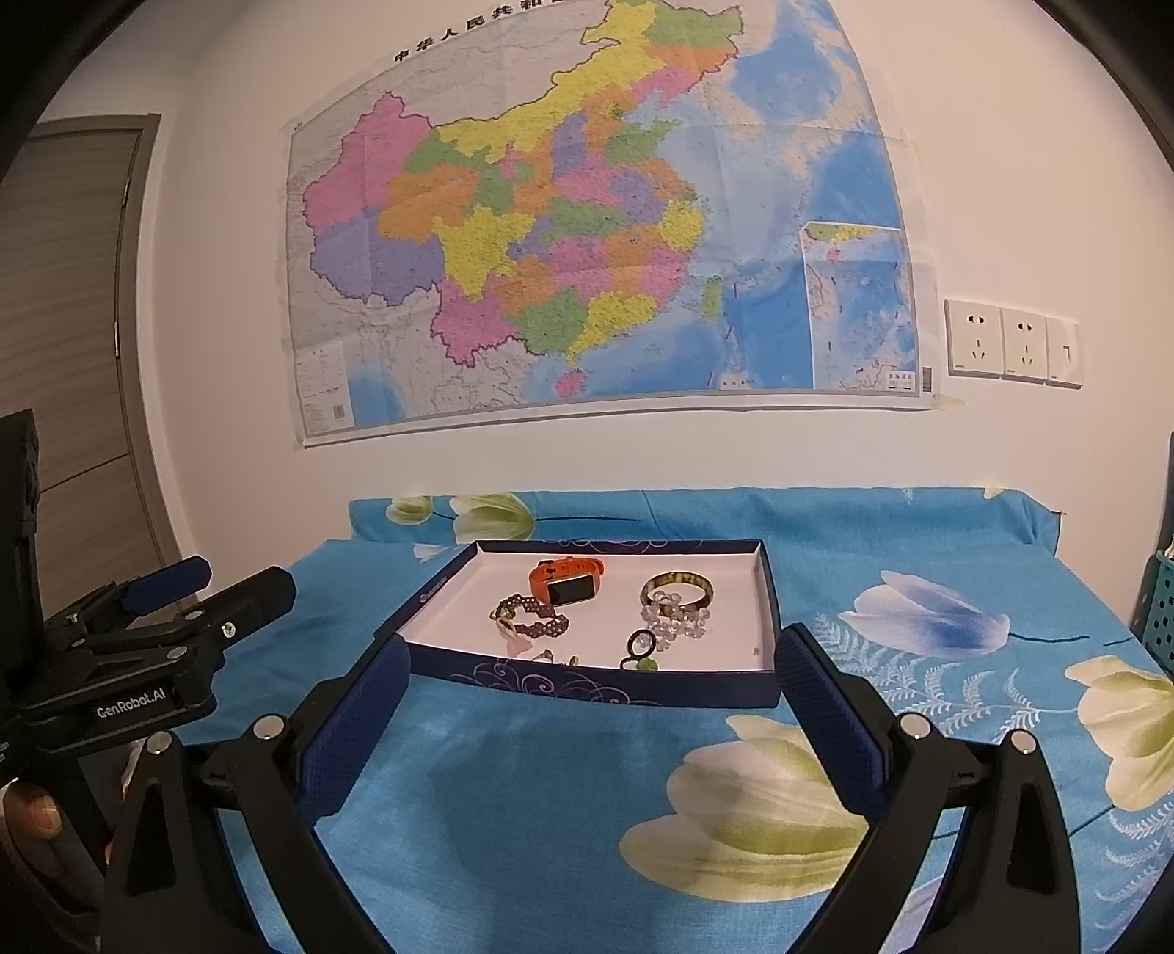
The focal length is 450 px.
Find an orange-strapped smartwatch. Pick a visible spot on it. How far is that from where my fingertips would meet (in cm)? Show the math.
Where the fingertips would meet: pixel (593, 631), depth ~ 12.9 cm
Orange-strapped smartwatch: pixel (564, 581), depth ~ 38.5 cm
Forward = object depth - fingertip depth = 38.5 - 12.9 = 25.6 cm
Right of the fingertips ~ -2.3 cm
Down from the fingertips ~ 2.7 cm
Distance = sqrt(forward**2 + right**2 + down**2) = sqrt(25.6**2 + (-2.3)**2 + 2.7**2) = 25.8 cm
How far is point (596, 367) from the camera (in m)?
0.50
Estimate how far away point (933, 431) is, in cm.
40.6
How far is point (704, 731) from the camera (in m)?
0.24
